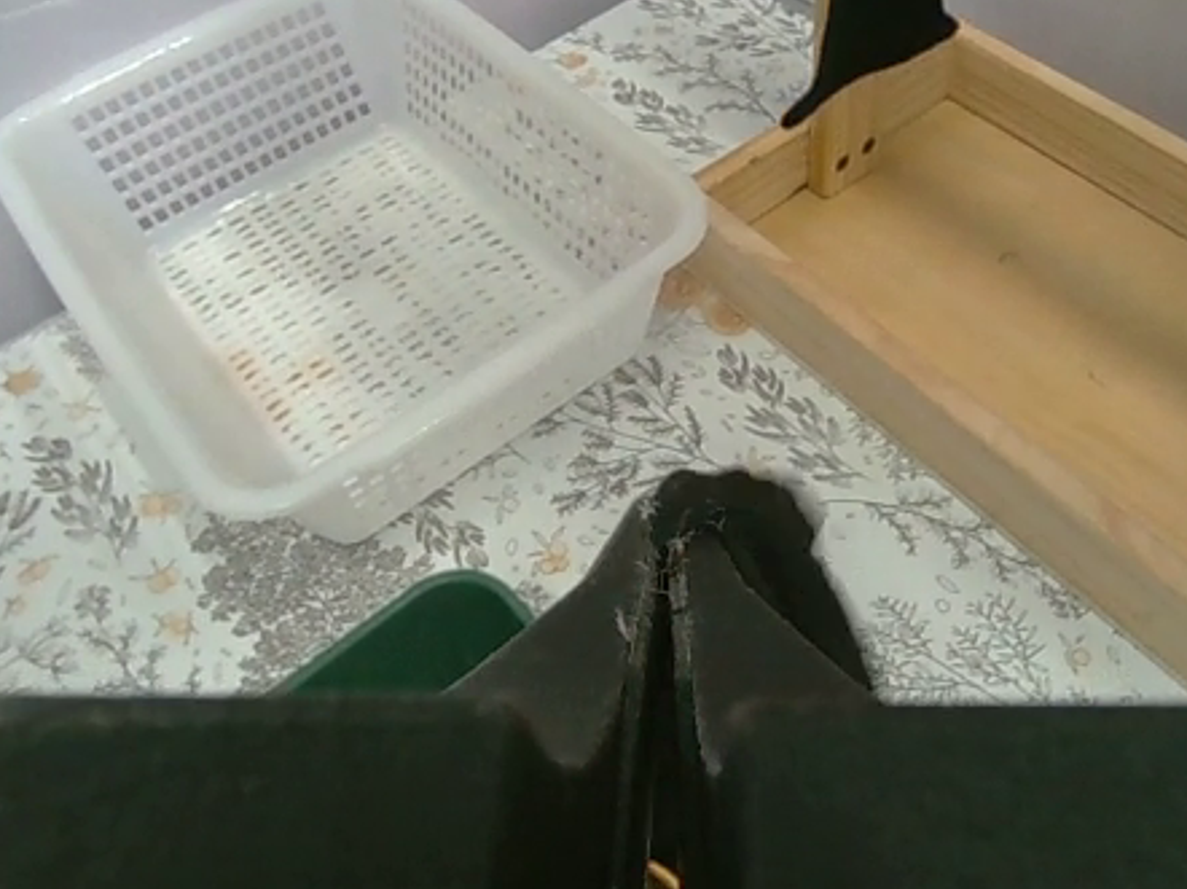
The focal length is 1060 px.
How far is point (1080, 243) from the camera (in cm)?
60.0
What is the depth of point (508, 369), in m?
0.447
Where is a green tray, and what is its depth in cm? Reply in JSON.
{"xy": [420, 643], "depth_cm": 42.2}
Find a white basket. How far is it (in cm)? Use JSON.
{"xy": [342, 240], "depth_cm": 64.7}
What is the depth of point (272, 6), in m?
0.640
